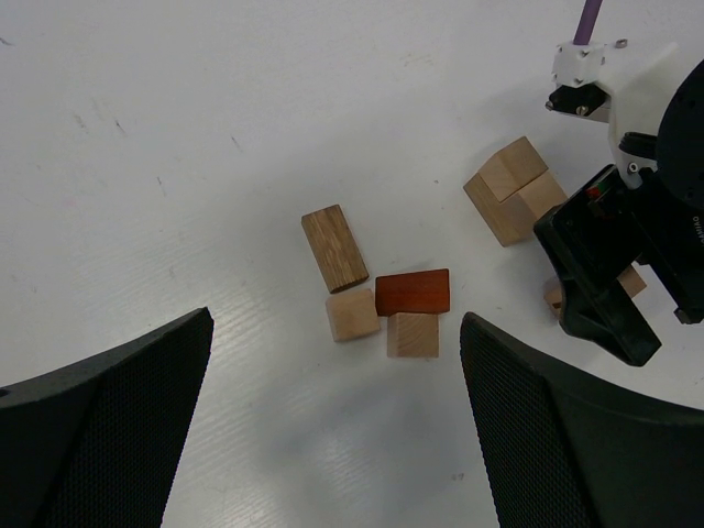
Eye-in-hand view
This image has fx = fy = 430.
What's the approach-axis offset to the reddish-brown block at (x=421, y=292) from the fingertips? 0.096 m.
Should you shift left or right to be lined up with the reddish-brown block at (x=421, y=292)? Right.
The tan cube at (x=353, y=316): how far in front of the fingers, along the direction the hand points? 0.077 m.
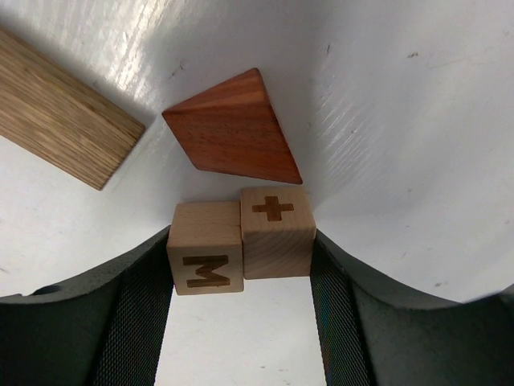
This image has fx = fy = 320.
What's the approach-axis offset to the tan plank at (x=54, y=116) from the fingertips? 0.007 m.
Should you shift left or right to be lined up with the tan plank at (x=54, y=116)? Left.
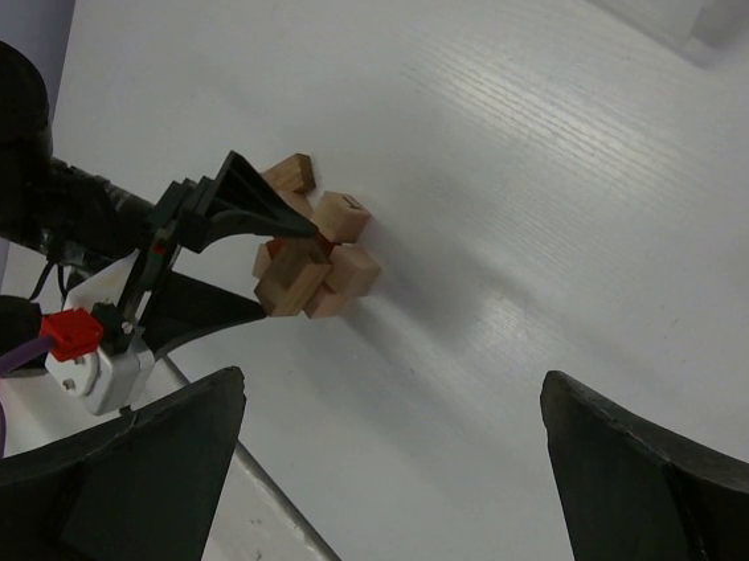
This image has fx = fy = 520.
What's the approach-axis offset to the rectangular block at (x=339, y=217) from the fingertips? 0.234 m.
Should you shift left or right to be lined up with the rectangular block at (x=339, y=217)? Left.
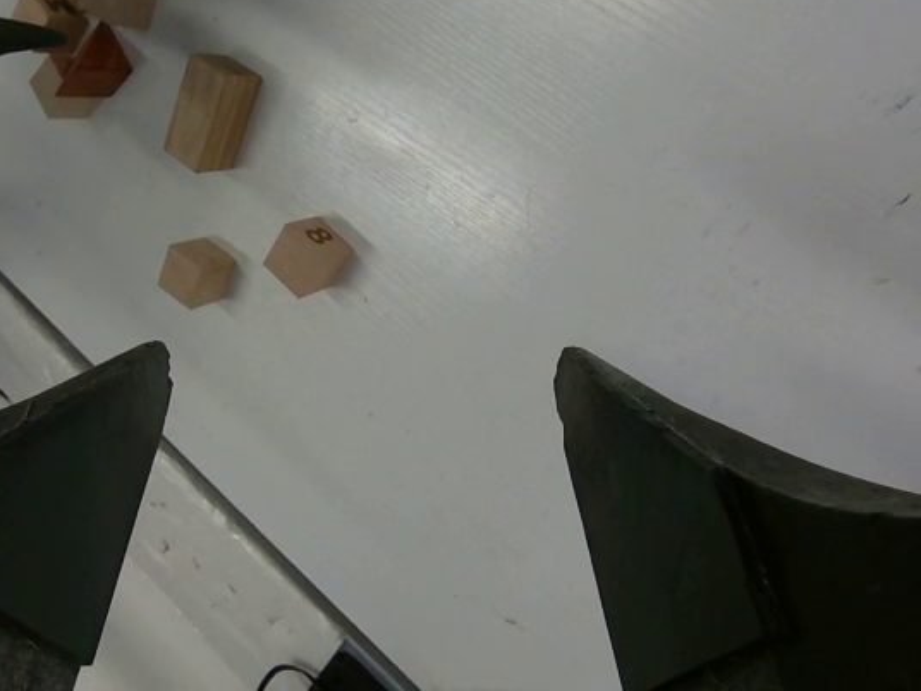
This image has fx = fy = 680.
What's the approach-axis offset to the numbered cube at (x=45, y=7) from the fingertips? 0.312 m.
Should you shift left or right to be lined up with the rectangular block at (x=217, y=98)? Left.
